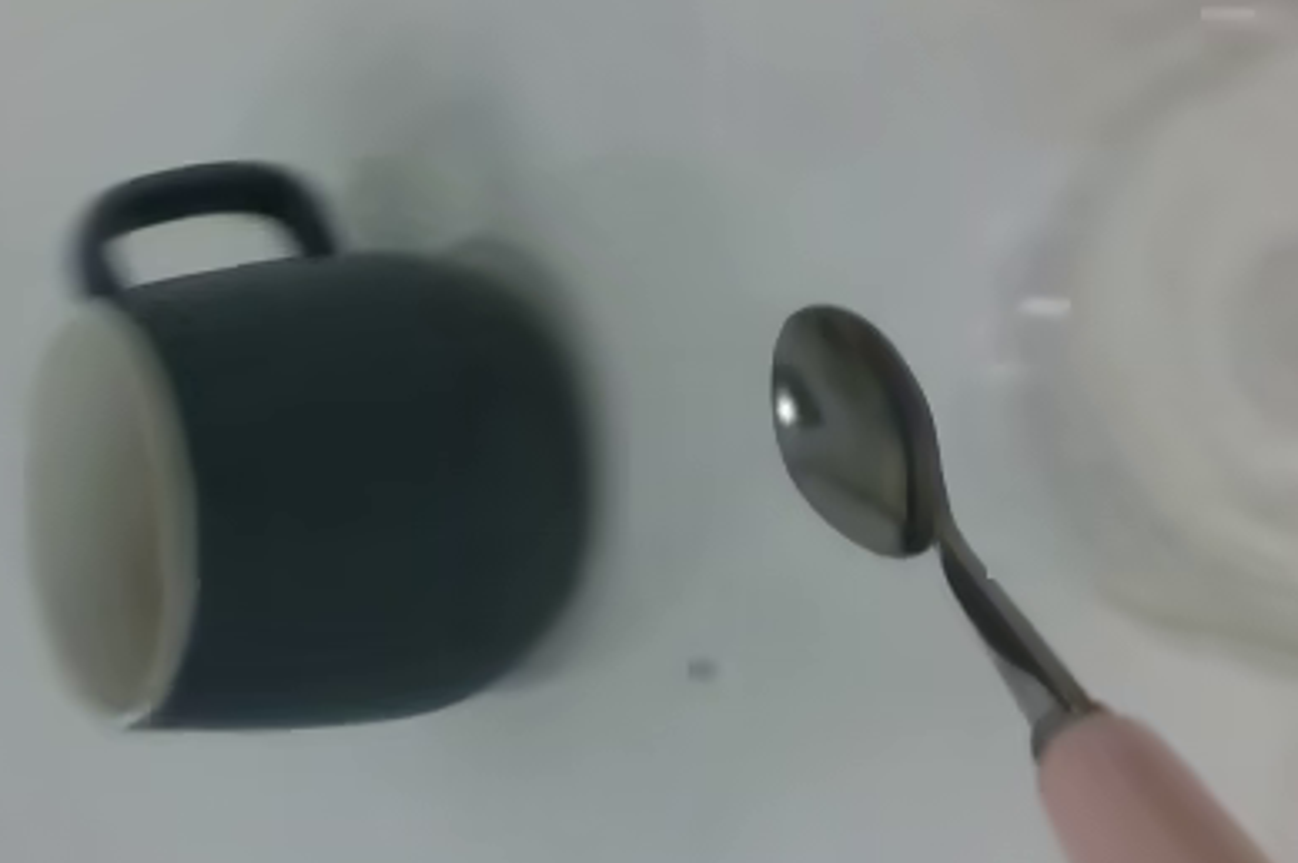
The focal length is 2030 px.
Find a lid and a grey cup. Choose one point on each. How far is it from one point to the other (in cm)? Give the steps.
Lid: at (1289, 359), depth: about 26.1 cm
Grey cup: at (312, 490), depth: about 35.1 cm
Difference across the image: about 13.0 cm
Depth difference = 35.1 - 26.1 = 9.0 cm
Total distance = sqrt(difference across the image^2 + depth difference^2) = sqrt(13.0^2 + 9.0^2) = 15.8 cm
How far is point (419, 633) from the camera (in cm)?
37.3
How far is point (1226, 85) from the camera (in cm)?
26.6
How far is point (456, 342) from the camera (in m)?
0.377
